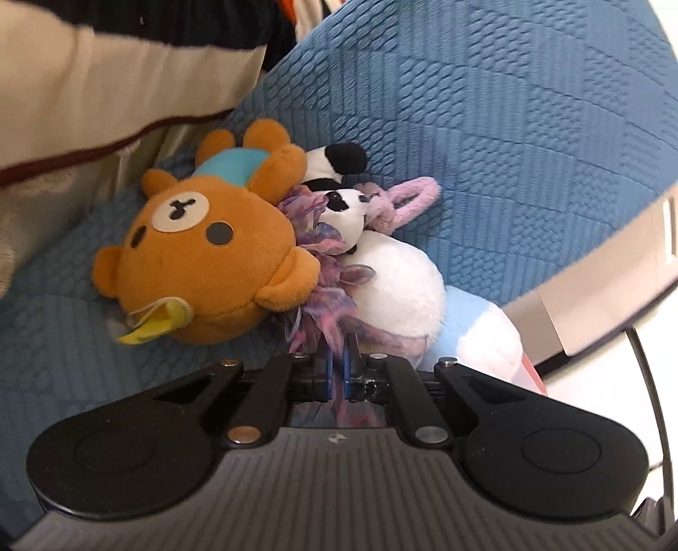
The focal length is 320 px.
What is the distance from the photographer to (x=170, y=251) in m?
0.15

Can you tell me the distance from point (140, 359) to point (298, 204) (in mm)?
152

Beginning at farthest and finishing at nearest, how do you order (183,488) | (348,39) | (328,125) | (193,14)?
(328,125)
(348,39)
(193,14)
(183,488)

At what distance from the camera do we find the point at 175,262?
0.15 metres

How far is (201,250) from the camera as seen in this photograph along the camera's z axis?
6.10 inches

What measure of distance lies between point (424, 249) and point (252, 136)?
207 mm

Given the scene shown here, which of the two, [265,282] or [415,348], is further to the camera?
[415,348]

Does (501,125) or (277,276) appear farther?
(501,125)

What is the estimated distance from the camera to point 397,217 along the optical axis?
0.30 meters

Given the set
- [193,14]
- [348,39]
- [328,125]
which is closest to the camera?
[193,14]

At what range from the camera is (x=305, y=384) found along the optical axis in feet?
0.33

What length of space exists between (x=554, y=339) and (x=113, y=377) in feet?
2.37

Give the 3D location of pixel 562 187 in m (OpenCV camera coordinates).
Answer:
(0.223, -0.086, 0.265)

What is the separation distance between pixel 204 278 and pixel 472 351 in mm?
228

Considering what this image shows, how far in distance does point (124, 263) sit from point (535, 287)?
1.265 feet

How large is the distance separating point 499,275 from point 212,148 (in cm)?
32.1

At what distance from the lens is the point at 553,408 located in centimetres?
6.2

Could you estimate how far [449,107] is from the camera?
25.0cm

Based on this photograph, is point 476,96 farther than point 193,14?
Yes

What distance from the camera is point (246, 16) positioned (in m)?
0.20

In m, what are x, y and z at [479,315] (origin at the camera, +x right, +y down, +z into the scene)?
(0.130, 0.041, 0.285)

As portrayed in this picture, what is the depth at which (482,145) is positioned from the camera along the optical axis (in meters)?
0.26

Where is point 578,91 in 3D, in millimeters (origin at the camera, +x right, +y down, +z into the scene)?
(224, -172, 209)
